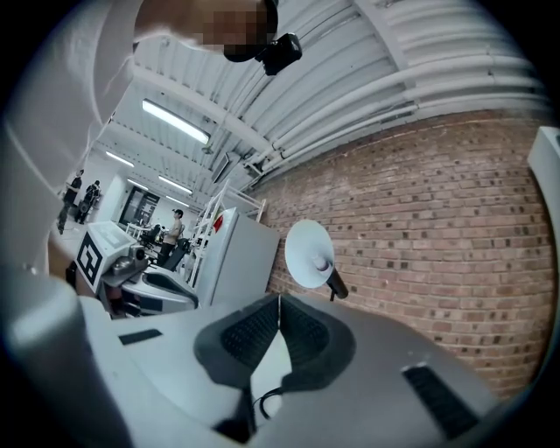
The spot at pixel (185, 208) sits 5730 millimetres from the camera.
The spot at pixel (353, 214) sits 891 millimetres from the camera.
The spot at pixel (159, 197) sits 4890 millimetres from the camera.
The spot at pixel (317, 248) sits 321 millimetres from the camera.
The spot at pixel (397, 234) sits 619 millimetres from the camera.
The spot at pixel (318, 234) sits 294 millimetres from the camera.
